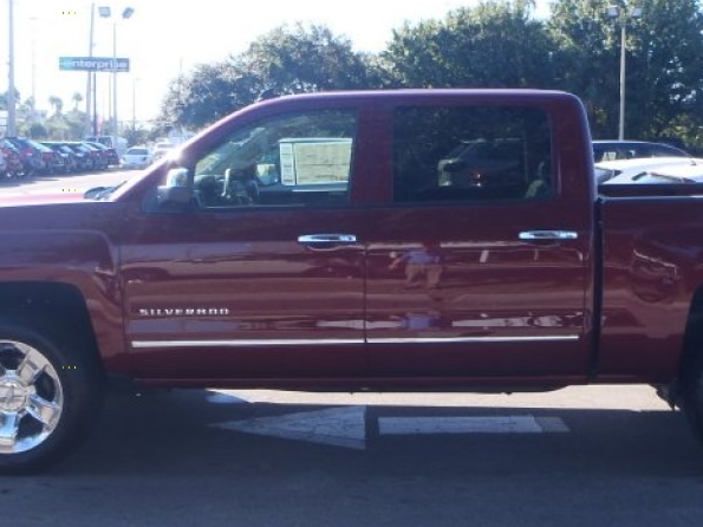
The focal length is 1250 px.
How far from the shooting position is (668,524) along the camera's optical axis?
596 cm

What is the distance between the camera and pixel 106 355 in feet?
21.9

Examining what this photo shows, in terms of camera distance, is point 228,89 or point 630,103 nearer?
point 228,89

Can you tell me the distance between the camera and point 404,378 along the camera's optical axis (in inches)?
261

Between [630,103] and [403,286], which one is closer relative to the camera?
[403,286]

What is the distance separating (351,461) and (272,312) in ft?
3.70

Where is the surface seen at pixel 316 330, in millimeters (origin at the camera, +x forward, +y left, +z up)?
(6517, 182, -345)

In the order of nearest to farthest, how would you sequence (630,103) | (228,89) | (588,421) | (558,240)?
(558,240) → (588,421) → (228,89) → (630,103)

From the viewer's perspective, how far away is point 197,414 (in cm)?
831

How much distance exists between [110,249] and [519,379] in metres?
2.24

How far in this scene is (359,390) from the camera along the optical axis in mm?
6735

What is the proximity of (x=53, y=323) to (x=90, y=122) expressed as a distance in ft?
215

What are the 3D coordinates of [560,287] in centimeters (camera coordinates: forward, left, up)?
(643, -108, -13)

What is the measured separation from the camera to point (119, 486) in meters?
6.64

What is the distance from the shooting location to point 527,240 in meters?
6.41

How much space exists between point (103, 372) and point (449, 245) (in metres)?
2.00

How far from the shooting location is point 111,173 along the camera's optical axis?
59.5m

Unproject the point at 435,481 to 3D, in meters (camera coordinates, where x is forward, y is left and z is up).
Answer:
(6.70, -0.45, -1.16)

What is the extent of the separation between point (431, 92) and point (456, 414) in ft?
7.93

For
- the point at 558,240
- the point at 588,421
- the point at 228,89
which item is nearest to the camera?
the point at 558,240

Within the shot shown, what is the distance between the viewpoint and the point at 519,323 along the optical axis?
6465 millimetres

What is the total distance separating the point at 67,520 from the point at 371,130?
248 cm
